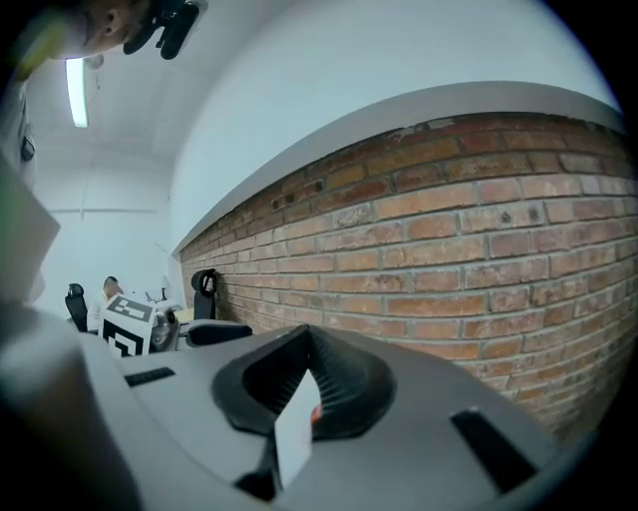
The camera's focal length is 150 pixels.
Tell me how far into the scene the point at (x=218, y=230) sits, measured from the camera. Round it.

0.83 m

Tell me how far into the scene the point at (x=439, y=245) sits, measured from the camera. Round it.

0.27 m

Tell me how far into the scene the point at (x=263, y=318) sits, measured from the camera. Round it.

0.61 m

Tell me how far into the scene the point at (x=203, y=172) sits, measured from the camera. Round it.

0.64 m

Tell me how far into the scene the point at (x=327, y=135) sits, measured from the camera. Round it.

0.28 m

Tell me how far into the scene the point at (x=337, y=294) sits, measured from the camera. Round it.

0.41 m

